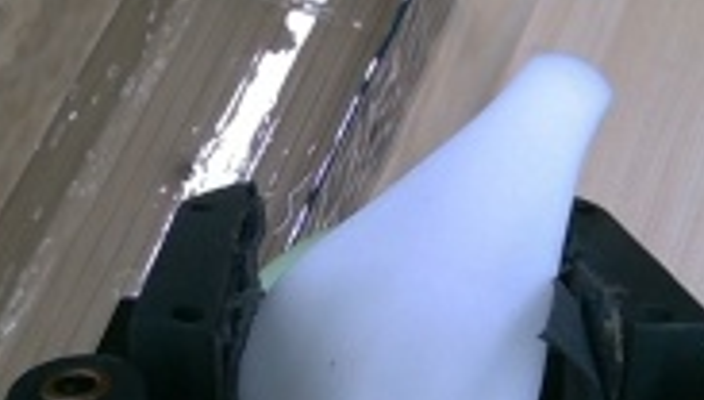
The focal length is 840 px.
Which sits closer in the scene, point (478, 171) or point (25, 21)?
point (478, 171)

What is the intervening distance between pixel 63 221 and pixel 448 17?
0.632 feet

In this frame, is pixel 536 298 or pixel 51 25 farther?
pixel 51 25

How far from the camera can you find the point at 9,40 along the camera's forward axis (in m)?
0.329

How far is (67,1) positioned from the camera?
356 millimetres

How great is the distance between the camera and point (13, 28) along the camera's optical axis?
12.93 inches

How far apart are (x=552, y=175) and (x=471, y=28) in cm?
28.4

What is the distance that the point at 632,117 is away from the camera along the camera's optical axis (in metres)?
0.352

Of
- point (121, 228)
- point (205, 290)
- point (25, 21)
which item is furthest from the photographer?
point (121, 228)

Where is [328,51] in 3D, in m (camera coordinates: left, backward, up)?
(0.011, -0.375, 0.066)

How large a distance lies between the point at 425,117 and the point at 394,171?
2.8 cm

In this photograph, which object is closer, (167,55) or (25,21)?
(25,21)

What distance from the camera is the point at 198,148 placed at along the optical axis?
36.5cm

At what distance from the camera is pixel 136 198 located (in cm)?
36.0

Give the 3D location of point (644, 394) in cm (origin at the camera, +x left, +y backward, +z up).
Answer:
(-2.7, -7.9, -1.8)

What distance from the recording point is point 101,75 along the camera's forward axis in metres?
0.380

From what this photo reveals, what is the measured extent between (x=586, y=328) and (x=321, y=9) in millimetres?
313

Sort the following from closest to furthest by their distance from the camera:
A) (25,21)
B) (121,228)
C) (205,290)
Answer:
(205,290), (25,21), (121,228)

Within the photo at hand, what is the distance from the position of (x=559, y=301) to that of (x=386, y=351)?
21 mm

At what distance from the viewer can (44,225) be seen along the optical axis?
359 mm

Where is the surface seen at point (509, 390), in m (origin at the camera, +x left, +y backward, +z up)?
(-0.017, -0.089, -0.020)

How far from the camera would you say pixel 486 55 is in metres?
0.368
